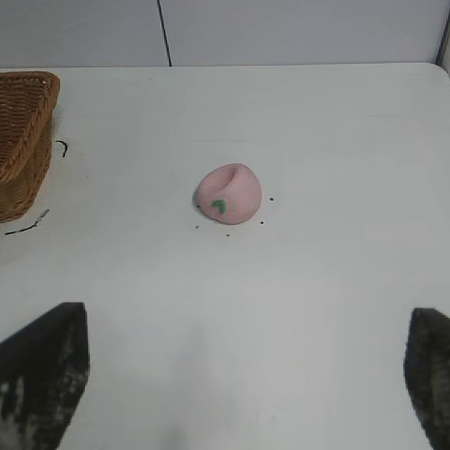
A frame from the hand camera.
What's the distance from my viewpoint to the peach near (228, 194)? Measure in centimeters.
Approx. 46.4 cm

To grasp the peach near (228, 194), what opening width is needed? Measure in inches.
Approx. 2.5 in

